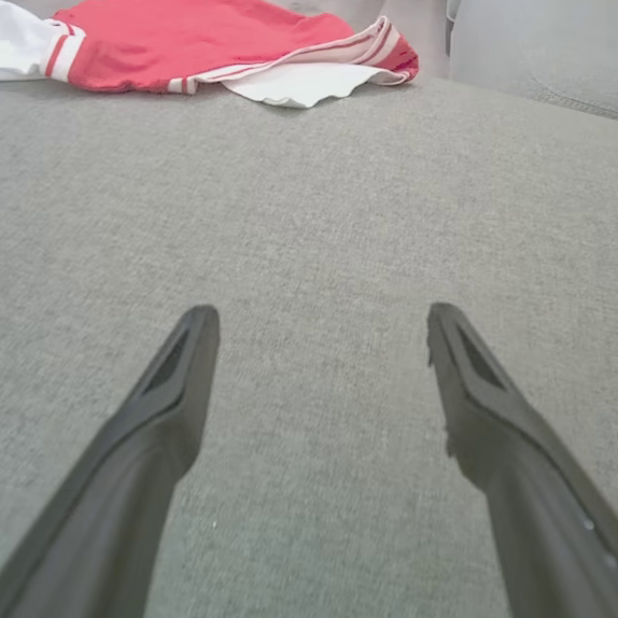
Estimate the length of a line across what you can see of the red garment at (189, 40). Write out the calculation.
Actual span ≈ 23.6 cm
Endpoints: (57, 40), (405, 40)
Apparent span = 405 − 57 = 348 px
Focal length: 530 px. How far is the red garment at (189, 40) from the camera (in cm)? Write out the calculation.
Depth = focal length × actual span ÷ apparent span = 530 × 23.6 ÷ 348 = 35.9 cm
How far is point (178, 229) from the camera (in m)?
0.233
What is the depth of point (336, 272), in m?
0.226
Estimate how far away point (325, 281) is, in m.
0.221
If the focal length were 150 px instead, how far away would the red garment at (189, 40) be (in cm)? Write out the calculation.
Depth = focal length × actual span ÷ apparent span = 150 × 23.6 ÷ 348 = 10.2 cm
